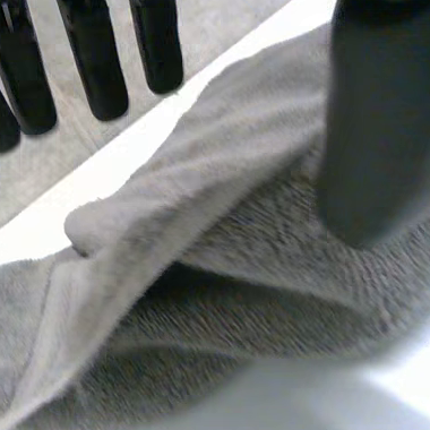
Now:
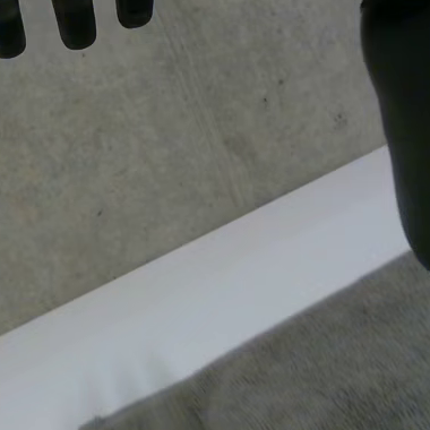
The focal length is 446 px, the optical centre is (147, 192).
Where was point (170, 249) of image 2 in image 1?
[31, 202]
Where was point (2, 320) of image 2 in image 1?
out of view
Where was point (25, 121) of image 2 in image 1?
out of view
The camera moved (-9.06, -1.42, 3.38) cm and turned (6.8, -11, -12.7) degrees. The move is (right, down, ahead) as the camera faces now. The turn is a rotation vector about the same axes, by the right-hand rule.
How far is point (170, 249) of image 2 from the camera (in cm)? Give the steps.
Same point in image 1: (31, 202)
Lens distortion: small
With the camera's turn undone = (31, 202) rotated by (-6.8, 11, 12.7) degrees = (113, 238)
Disparity in x = 113 - 170 = -57 px
Pixels from centre = 113 - 147 = -34 px
Depth = (focal length * move right - pixels from centre * move ahead) / disparity = (446 * (-9.06) - (-34) * 3.38) / (-57) = (-4040.76 - (-114.92)) / (-57) = -3925.84 / (-57) = 68.9 cm
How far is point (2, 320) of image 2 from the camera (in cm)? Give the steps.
Same point in image 1: out of view, so can't triangulate
Estimated depth: about 63.7 cm
